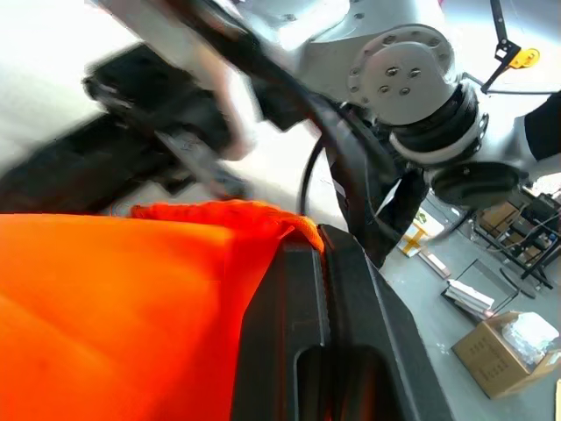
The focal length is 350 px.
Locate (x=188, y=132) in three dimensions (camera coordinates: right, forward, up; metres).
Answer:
(-0.040, 0.153, 0.035)

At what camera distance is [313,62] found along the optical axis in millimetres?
183

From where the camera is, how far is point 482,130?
0.818 feet

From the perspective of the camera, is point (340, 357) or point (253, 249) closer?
point (340, 357)

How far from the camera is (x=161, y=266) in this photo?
0.09 m

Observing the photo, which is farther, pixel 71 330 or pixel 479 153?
pixel 479 153

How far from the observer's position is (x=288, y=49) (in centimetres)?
15.9

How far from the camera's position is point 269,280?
6.9cm

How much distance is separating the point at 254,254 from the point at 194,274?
1.8 cm

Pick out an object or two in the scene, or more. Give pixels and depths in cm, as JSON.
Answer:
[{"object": "cloth", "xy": [131, 290], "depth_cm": 9.0}]

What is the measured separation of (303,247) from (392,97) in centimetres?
16.4

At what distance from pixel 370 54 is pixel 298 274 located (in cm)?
15.8

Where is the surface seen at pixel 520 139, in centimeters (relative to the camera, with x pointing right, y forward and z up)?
(18.0, 25.6, 5.4)

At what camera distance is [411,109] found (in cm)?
21.6

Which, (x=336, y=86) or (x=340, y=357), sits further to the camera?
(x=336, y=86)

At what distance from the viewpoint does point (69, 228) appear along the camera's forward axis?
3.72 inches

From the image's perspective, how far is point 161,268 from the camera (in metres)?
0.09

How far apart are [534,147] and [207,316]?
0.27 m
